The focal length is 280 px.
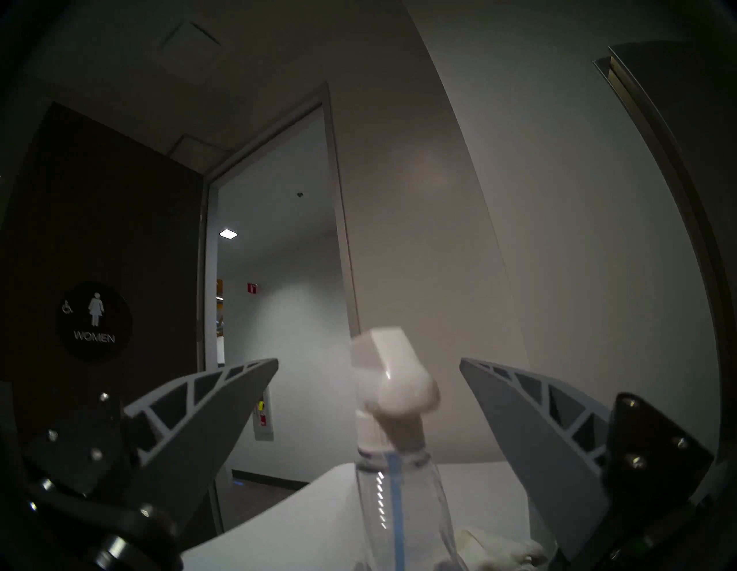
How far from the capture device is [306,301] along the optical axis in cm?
299.6

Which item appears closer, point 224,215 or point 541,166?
point 541,166

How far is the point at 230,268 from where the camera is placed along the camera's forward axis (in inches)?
141.41

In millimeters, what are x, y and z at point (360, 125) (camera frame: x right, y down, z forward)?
(-24, -576, 957)

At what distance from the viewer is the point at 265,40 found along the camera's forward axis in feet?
3.612

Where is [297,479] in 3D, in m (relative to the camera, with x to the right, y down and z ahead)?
(-0.750, 2.062, 2.785)

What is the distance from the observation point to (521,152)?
0.439 meters

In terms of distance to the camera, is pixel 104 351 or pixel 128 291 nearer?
pixel 104 351

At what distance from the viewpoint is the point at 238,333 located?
352.0 centimetres

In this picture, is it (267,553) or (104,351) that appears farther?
(104,351)

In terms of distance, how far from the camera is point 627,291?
33.7 centimetres

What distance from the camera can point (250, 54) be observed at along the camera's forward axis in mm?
1148

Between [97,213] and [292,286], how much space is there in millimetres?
2219

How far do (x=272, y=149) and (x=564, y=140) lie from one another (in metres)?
1.366

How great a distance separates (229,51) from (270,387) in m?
3.067

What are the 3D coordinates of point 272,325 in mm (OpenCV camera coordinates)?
(-1103, 450, 3215)

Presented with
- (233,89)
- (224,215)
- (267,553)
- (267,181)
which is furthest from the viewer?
(224,215)

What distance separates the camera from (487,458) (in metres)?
0.609

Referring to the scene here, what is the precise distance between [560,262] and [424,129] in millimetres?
624

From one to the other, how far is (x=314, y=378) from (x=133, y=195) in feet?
7.356

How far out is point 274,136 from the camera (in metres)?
1.325

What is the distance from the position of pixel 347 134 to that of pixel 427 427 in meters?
0.992

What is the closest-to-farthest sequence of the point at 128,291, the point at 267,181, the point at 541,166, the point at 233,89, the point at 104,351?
the point at 541,166 < the point at 104,351 < the point at 128,291 < the point at 233,89 < the point at 267,181
